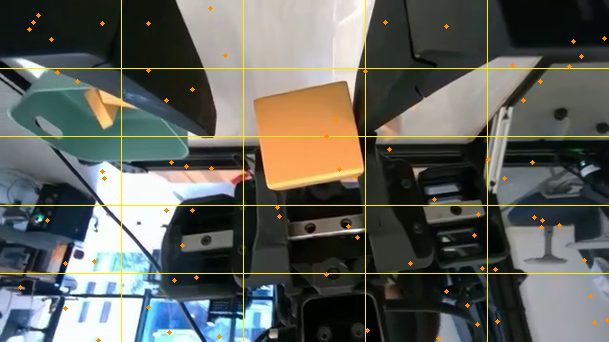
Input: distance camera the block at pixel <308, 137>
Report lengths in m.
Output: 0.093
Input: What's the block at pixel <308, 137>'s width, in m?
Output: 0.030
